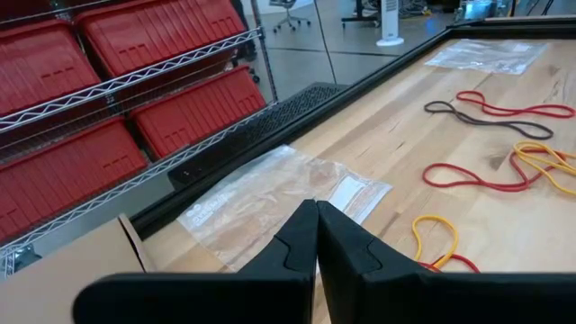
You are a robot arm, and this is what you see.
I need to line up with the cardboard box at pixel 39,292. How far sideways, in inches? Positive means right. -7.2
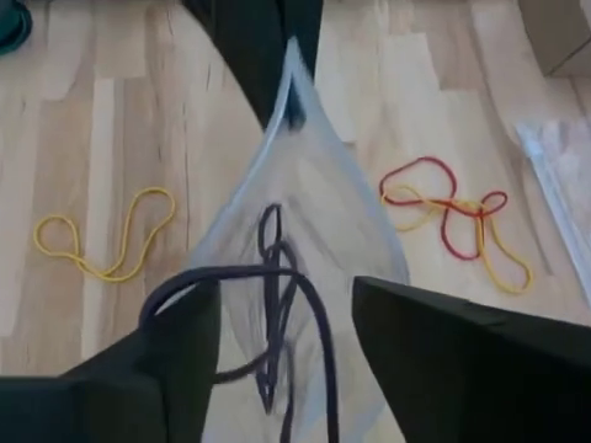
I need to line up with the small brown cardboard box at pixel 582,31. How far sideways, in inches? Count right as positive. 10.7
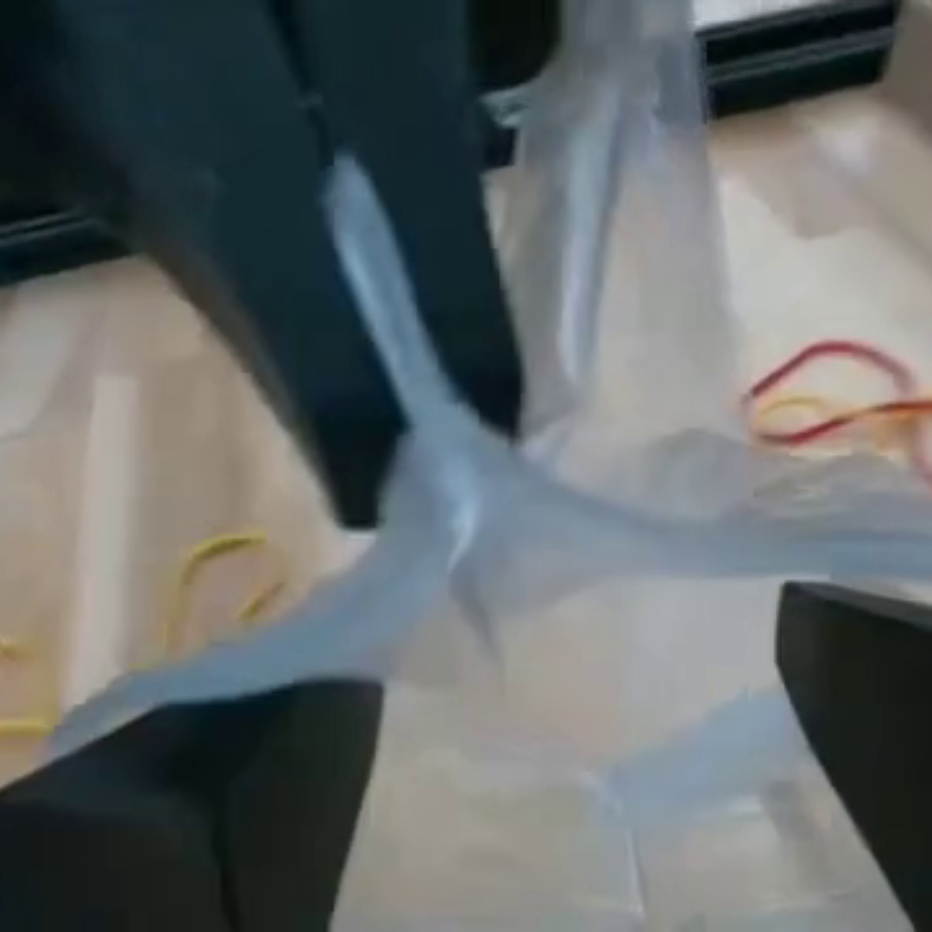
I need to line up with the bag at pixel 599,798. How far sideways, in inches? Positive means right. 0.5
